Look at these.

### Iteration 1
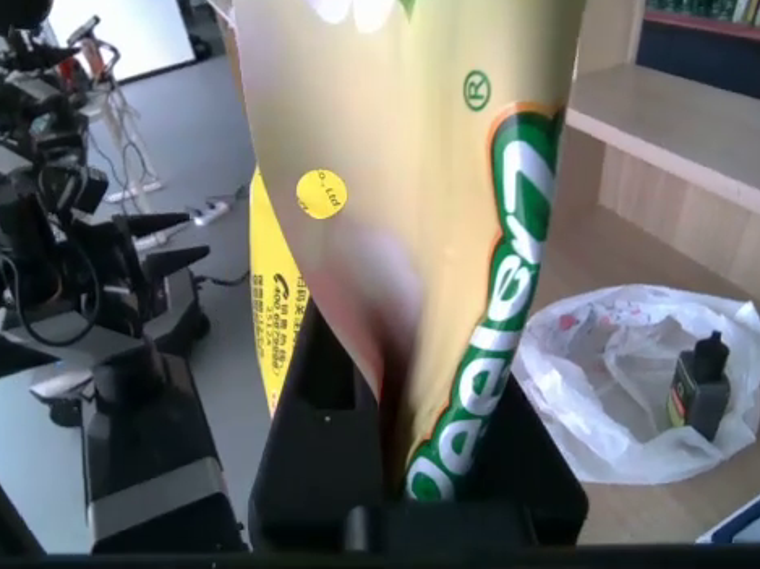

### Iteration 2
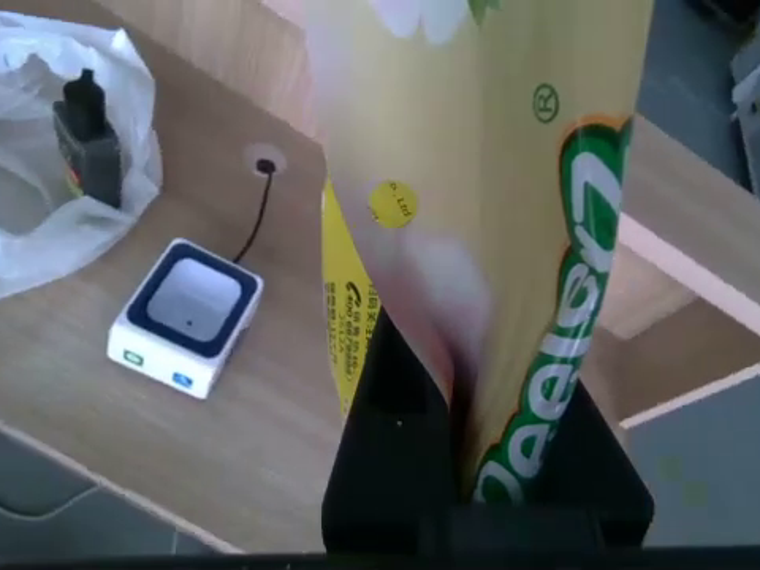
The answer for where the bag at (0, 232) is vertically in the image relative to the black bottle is down.
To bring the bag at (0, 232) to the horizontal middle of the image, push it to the right.
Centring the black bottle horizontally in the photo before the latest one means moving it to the left.
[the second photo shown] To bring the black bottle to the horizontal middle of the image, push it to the right.
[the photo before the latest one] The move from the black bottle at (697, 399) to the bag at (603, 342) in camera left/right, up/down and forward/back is 23 mm left, 42 mm up and 151 mm forward.
